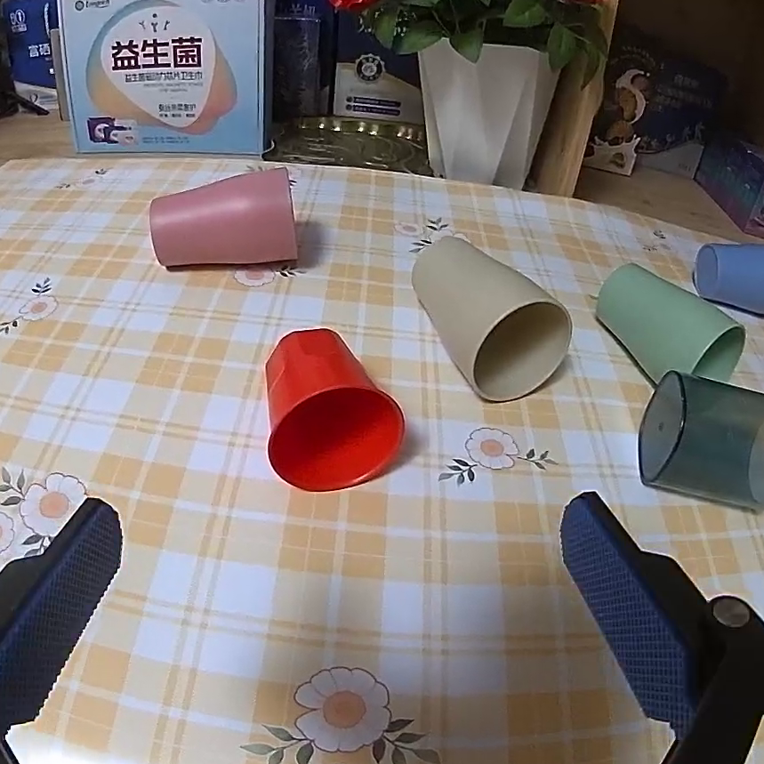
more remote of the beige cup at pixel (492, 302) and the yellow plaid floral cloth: the beige cup
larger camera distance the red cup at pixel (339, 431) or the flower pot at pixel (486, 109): the flower pot
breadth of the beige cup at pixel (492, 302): 6.5 centimetres
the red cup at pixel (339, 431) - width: 6.2 centimetres
